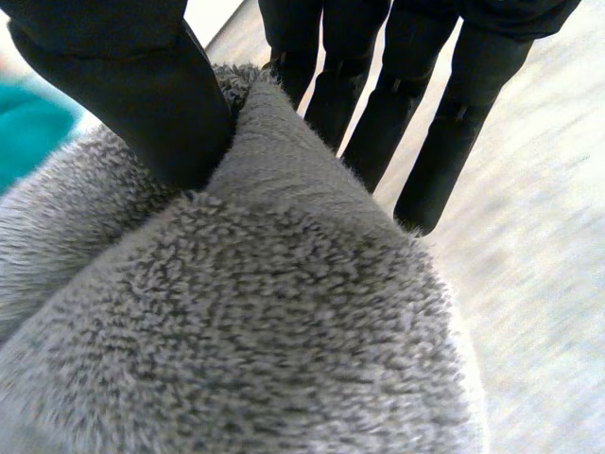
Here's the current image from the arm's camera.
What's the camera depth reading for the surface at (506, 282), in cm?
52.6

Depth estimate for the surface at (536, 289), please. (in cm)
50.8

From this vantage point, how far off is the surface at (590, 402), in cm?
45.9

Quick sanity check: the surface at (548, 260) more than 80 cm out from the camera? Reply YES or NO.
NO

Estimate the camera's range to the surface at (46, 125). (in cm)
52.9

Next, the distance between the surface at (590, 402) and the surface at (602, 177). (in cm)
29.2

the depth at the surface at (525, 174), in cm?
54.3

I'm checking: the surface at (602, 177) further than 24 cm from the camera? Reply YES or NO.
YES

